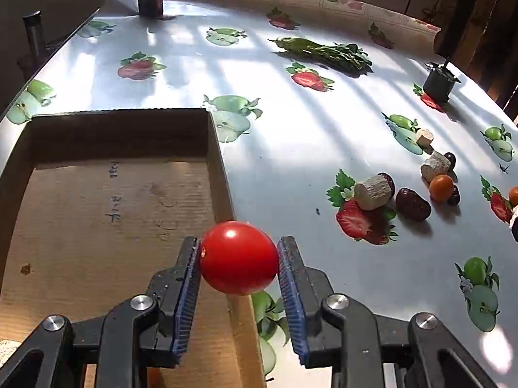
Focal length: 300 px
<question>What would you say the width of the red cherry tomato located at x=239, y=256 is in millimeters?</question>
<answer>29</answer>
<question>quick check: the red cherry tomato located at x=239, y=256 or the shallow cardboard box closer to cam?</question>
<answer>red cherry tomato</answer>
